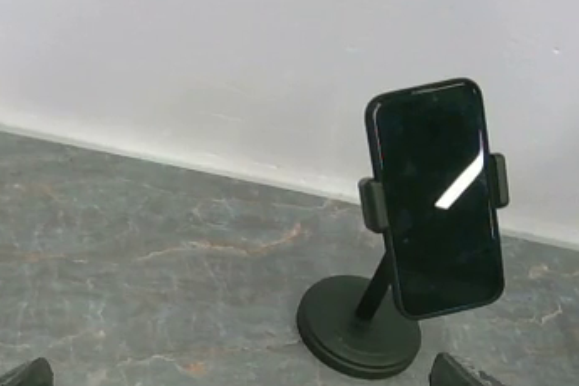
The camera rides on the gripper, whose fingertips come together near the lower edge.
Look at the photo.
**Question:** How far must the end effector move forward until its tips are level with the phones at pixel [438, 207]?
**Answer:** 23.4 cm

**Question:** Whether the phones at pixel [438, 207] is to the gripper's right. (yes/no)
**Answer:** yes

